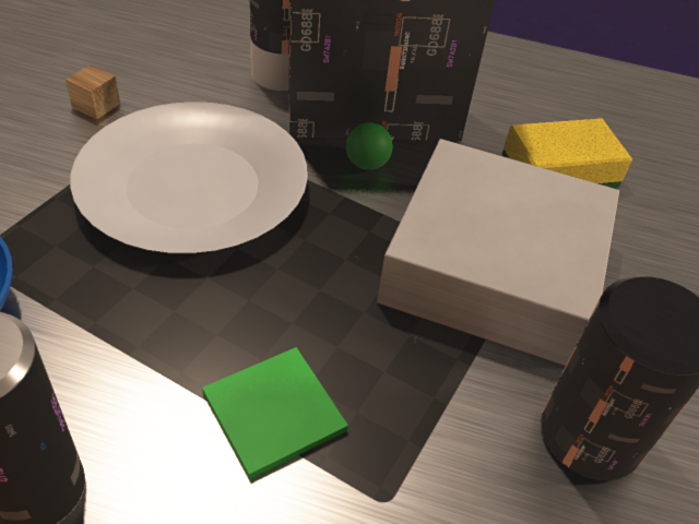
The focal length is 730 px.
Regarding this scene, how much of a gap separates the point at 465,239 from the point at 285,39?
28.1 centimetres

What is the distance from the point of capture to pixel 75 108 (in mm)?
660

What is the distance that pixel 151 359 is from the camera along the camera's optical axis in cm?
48.5

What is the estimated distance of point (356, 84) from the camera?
623 millimetres

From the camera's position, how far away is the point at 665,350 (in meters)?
0.37

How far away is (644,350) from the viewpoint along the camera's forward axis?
14.46 inches

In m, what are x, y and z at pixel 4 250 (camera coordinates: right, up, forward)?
(-0.232, 0.008, 0.493)

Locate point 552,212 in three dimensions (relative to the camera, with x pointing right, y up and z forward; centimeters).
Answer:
(14.9, 3.7, 54.0)

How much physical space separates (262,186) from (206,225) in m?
0.06

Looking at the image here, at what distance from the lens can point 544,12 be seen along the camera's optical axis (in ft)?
8.97

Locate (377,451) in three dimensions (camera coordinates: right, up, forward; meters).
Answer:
(0.017, -0.117, 0.452)

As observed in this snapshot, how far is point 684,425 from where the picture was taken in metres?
0.48

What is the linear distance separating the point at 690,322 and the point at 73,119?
0.53 metres

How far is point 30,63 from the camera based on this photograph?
0.70m

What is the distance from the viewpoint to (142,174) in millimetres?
603

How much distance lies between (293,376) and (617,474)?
0.21m

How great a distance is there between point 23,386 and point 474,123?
1.619ft
